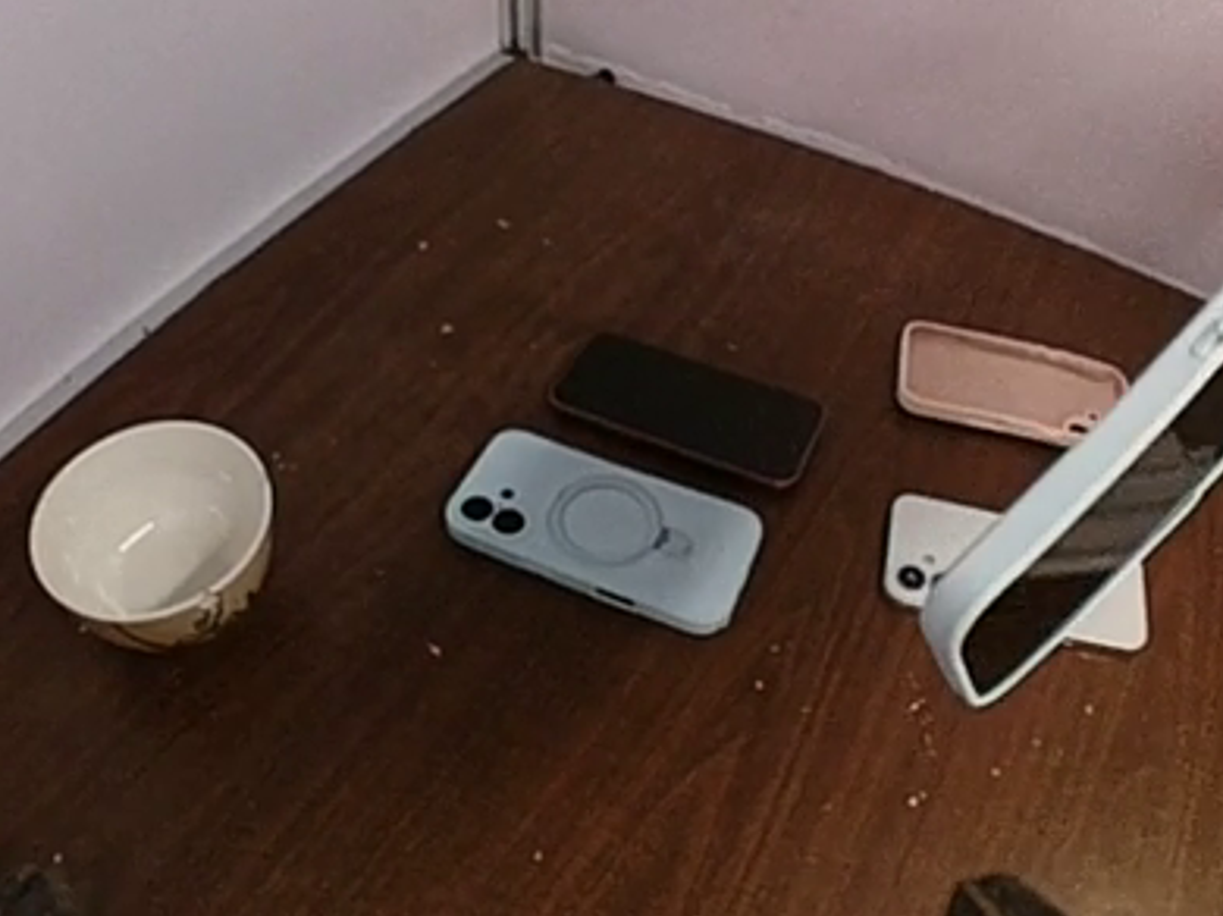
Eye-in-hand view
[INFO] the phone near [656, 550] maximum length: 15.3 cm
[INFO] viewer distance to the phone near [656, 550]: 51.0 cm
